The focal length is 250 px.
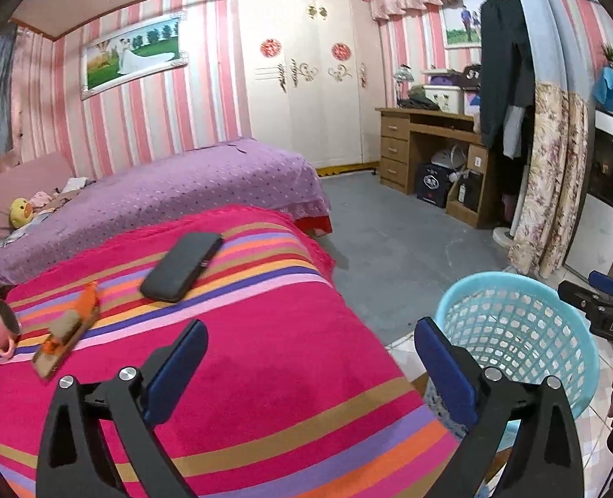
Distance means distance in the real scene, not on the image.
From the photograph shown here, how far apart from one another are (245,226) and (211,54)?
2.83m

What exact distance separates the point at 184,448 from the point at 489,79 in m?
1.68

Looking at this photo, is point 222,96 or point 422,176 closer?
point 422,176

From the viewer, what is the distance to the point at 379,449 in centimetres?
13.5

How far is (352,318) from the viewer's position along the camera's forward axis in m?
0.27

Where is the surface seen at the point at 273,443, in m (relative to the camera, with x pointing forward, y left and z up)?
(0.146, 0.025, -0.144)

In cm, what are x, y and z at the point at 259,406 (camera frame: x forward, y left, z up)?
(17.4, 3.8, -12.6)

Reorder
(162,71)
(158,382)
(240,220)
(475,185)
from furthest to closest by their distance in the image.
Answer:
(162,71), (475,185), (240,220), (158,382)

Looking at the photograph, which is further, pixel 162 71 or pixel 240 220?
pixel 162 71

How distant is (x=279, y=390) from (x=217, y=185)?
92.4 cm

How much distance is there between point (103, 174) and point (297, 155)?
100.50 inches

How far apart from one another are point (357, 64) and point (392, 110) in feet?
3.07

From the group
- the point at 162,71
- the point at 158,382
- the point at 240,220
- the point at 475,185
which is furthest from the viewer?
the point at 162,71

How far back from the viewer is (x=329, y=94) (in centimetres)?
223.6

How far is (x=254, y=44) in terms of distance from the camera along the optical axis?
1742mm

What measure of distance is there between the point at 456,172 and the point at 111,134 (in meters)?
3.40

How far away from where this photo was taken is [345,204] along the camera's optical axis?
6.239 ft

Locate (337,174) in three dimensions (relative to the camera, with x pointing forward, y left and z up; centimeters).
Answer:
(266.5, -33.1, 81.4)

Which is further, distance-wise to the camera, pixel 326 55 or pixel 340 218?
pixel 326 55

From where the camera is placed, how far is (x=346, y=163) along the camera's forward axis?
2662 millimetres

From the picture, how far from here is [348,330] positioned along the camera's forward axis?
0.802 feet

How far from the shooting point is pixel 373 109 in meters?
2.47

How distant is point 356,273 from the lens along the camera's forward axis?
115.7cm
